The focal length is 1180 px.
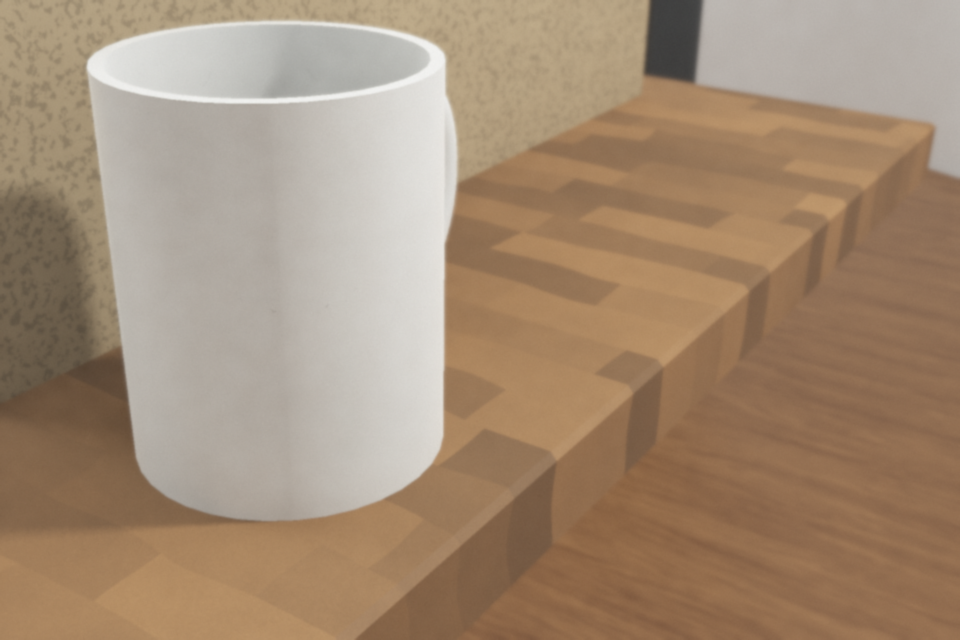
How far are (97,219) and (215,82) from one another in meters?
0.060

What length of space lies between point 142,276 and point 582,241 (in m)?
0.206

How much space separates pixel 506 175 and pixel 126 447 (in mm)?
238

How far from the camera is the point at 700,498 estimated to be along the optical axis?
1856mm

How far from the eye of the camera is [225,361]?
0.818ft

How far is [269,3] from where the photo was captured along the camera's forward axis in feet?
1.184

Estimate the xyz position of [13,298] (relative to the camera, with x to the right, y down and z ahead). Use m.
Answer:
(-0.122, -0.006, 0.307)

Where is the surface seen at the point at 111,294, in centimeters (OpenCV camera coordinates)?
(-10.5, -0.7, 33.5)

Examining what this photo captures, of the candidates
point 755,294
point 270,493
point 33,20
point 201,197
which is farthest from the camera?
point 755,294

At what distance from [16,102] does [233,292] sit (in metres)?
0.095

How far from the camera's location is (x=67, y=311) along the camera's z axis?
0.323m

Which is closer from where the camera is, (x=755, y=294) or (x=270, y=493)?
(x=270, y=493)

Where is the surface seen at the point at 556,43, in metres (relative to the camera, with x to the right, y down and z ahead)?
(0.034, -0.122, 0.522)

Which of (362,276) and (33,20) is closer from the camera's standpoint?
(362,276)

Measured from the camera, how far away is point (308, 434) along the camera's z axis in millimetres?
258

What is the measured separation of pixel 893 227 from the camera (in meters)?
2.961

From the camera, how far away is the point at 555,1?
512 mm

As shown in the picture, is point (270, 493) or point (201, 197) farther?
point (270, 493)

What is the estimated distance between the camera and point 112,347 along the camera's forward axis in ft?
1.118

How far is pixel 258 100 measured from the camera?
227 mm

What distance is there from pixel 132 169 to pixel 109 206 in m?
0.018

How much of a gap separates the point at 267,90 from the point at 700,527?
158.2 centimetres

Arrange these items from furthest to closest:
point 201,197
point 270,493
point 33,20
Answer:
point 33,20 → point 270,493 → point 201,197
